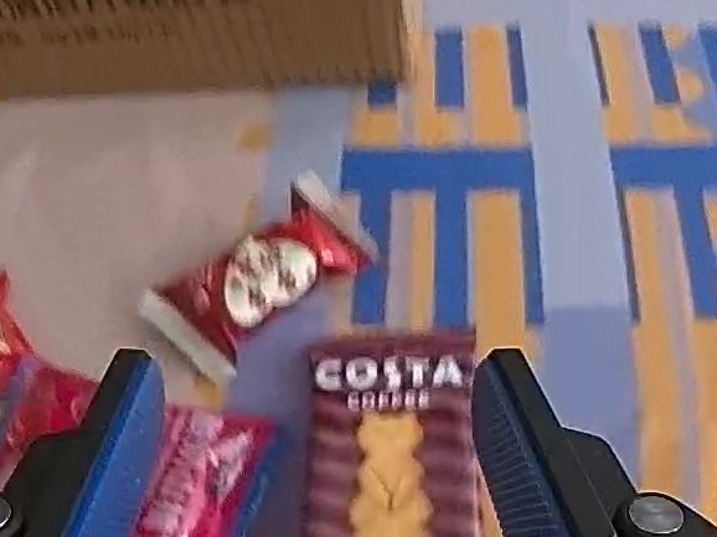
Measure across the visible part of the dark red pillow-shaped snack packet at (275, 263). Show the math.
True size ≈ 6.2 cm
Opposite edges: (176, 347), (342, 208)
Apparent size = √((342 - 176)² + (347 - 208)²) = 217 px
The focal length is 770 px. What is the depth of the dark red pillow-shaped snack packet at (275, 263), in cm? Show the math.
Depth = focal length · true size / apparent size = 770 · 6.2 / 217 = 22.0 cm
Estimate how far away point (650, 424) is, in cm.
18.0
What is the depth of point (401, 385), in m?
0.188
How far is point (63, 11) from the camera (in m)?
0.242
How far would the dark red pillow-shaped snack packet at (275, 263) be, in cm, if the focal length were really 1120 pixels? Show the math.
Depth = focal length · true size / apparent size = 1120 · 6.2 / 217 = 32.0 cm
